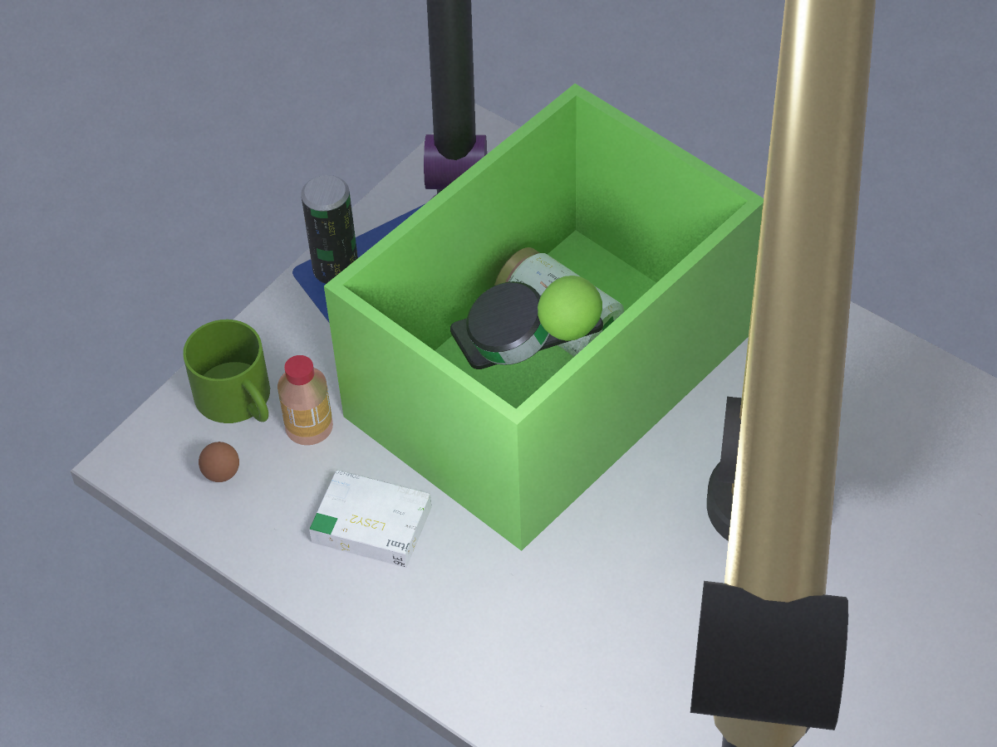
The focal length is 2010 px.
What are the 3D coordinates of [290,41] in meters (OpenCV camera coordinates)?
(-0.364, -0.582, 3.521)

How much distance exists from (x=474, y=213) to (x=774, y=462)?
850 mm

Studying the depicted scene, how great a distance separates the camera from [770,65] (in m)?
3.45

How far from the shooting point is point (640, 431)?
7.026 ft

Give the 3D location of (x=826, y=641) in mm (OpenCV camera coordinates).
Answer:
(209, 170, 1282)

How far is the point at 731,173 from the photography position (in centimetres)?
329.9

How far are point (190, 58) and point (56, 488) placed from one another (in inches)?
35.81

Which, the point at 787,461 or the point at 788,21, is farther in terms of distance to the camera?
the point at 788,21

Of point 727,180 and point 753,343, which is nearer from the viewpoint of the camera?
point 753,343

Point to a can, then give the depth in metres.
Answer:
[507, 324], 2.066 metres

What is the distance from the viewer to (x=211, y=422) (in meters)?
2.18

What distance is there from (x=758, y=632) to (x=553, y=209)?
41.13 inches

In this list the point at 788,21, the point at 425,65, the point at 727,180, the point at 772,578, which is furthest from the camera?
the point at 425,65

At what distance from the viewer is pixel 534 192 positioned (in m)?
2.21

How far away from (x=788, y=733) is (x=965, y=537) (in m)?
0.78

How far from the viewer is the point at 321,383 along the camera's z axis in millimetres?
2112

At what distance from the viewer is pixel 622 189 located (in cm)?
221.3

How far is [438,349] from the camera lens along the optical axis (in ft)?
7.32
